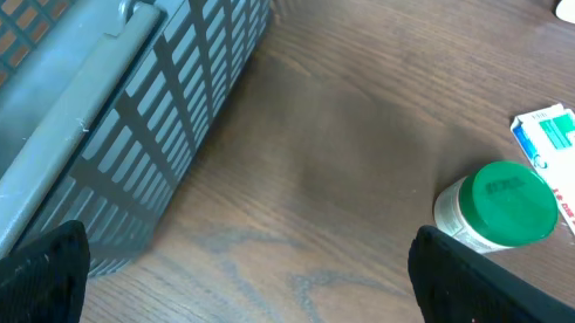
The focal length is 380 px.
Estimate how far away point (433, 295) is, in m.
0.084
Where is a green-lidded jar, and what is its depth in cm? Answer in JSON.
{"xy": [495, 210], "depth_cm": 29.7}
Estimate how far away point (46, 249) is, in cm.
7.8
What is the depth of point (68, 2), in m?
0.462
